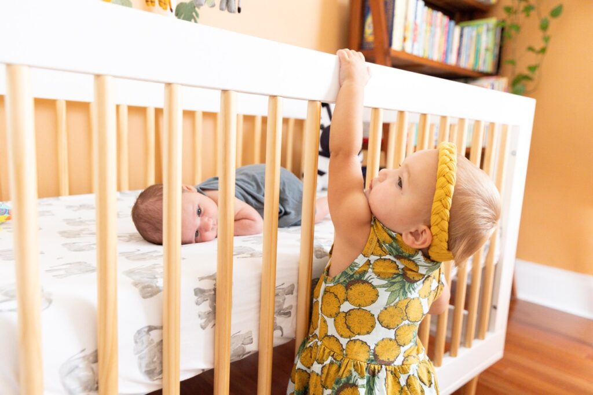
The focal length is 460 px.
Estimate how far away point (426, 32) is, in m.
1.90
